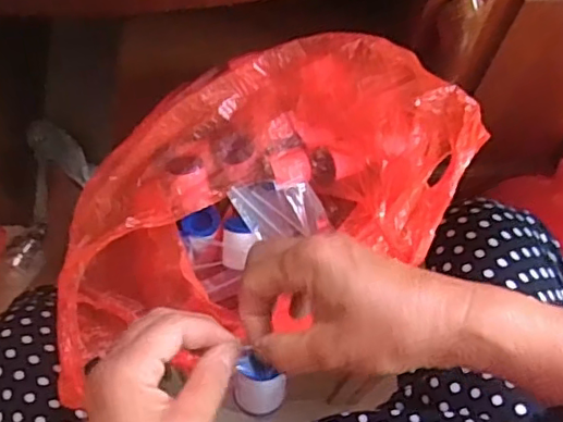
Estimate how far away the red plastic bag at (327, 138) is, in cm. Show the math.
Edges: (56, 284), (479, 106)
Actual size ≈ 35.1 cm
Size in the image = √((479 − 56)² + (284 − 106)²) = 459 px
Focal length ≈ 640 px
Distance = focal length × actual size / size in the image = 640 × 35.1 / 459 = 48.9 cm
